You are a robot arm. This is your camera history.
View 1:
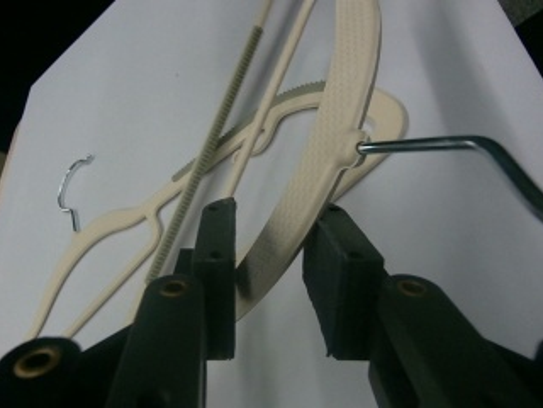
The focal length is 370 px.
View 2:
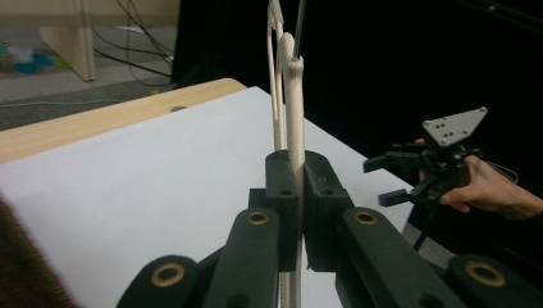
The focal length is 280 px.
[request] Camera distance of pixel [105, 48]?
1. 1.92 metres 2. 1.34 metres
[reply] 1
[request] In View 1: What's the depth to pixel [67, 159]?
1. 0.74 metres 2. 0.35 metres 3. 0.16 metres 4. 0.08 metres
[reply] 2
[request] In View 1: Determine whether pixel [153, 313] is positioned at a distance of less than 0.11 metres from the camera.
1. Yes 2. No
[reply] 1
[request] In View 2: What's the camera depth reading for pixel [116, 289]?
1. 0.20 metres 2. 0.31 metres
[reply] 2
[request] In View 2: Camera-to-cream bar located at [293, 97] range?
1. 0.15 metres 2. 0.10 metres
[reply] 2
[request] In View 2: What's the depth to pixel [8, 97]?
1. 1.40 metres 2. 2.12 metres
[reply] 1
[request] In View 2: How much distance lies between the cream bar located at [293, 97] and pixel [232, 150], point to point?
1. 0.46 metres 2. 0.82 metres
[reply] 1
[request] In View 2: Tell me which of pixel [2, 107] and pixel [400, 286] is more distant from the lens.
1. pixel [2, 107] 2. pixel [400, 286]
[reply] 1
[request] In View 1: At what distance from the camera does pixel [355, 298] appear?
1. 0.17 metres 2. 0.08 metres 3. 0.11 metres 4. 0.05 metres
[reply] 2
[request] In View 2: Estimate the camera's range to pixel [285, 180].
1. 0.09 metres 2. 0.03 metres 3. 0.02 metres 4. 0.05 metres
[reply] 1
